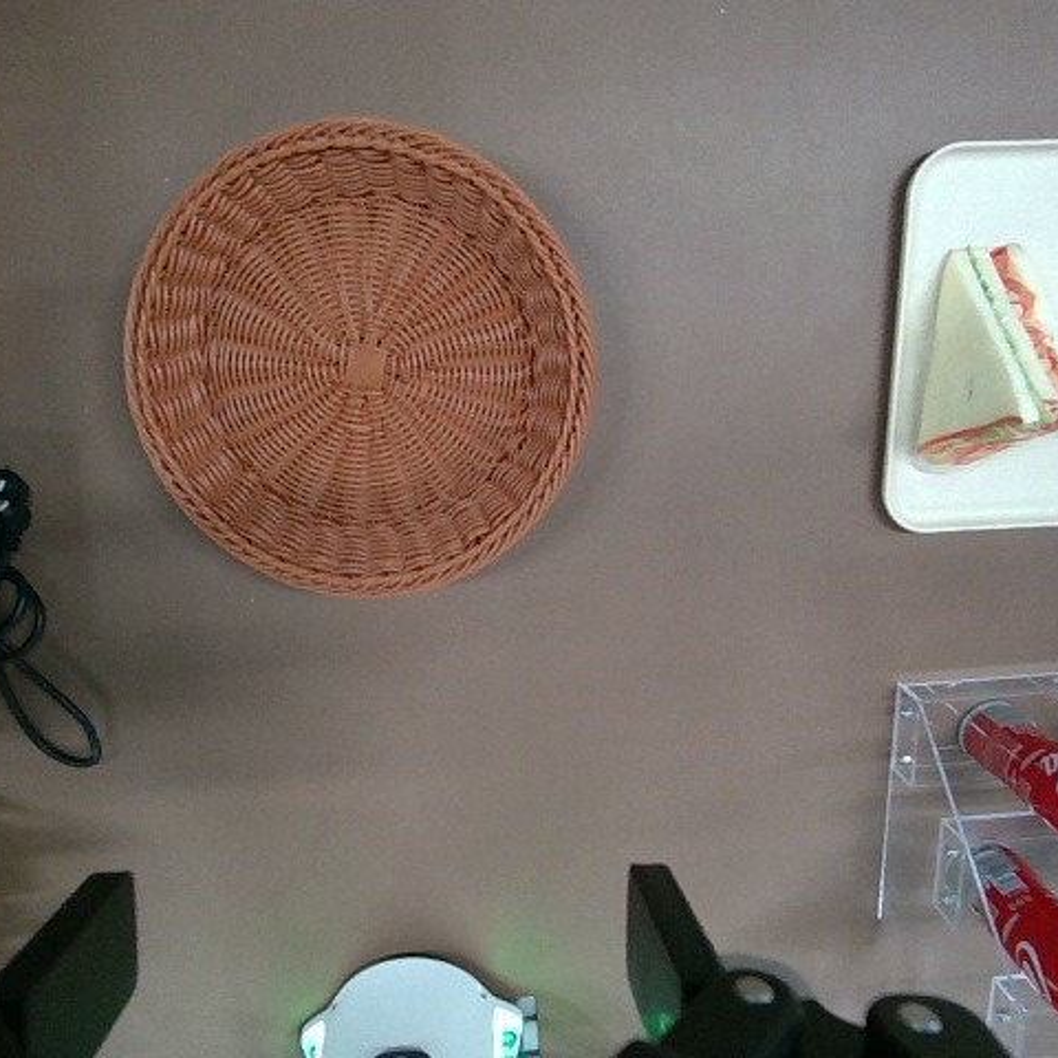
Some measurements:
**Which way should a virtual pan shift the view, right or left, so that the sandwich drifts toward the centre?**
right

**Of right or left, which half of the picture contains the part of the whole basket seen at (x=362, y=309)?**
left

